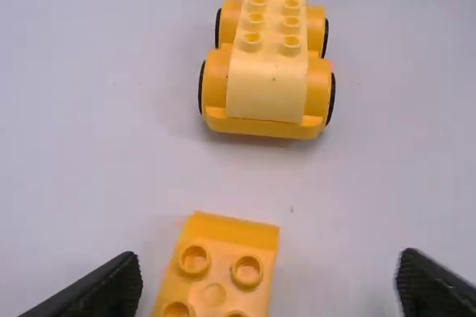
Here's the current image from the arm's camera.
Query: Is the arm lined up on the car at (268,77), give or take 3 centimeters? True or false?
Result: False
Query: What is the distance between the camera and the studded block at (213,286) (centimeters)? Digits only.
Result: 9.2
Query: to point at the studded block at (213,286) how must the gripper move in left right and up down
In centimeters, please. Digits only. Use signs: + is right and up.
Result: [-1.6, -0.3]
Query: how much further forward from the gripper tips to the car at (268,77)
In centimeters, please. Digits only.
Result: 5.7
